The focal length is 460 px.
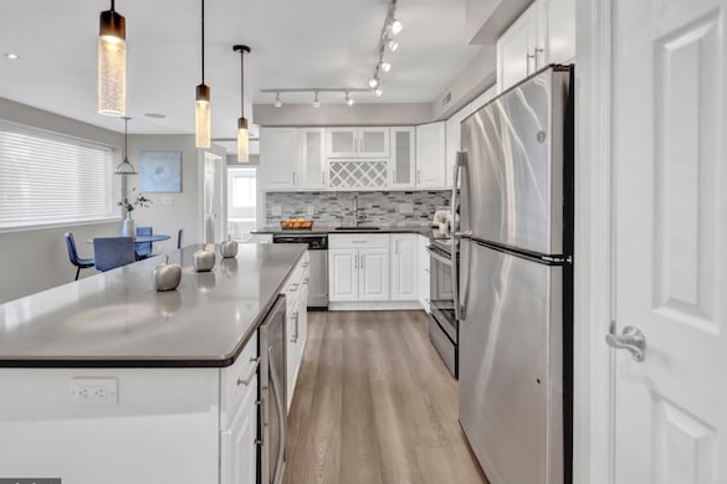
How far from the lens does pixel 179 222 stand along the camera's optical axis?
7808mm

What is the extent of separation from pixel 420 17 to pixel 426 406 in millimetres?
2607

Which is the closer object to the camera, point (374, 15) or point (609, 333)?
point (609, 333)

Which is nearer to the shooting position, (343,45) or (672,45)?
(672,45)

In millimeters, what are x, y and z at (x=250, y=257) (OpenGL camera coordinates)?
(-747, -103, -3040)

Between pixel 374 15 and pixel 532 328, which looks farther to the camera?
pixel 374 15

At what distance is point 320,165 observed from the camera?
5.78 meters

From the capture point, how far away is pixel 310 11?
10.2 feet

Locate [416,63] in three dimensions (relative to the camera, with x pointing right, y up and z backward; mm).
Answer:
(495, 1646, -4203)

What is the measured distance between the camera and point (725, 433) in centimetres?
81

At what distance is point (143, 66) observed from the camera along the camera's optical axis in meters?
4.24

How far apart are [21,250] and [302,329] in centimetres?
433

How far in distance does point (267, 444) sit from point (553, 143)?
131cm

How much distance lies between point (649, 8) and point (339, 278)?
4.58 m

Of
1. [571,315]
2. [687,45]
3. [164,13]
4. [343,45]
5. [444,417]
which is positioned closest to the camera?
[687,45]

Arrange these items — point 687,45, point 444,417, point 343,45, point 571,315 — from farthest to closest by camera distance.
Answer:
1. point 343,45
2. point 444,417
3. point 571,315
4. point 687,45

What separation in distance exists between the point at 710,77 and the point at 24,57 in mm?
4888

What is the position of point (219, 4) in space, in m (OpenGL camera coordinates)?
(-0.93, 1.53, -2.96)

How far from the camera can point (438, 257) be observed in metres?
3.67

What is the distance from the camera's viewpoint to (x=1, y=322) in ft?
4.56

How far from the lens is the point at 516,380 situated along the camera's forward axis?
163cm

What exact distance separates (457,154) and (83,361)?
73.2 inches

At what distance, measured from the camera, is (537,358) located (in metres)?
1.47
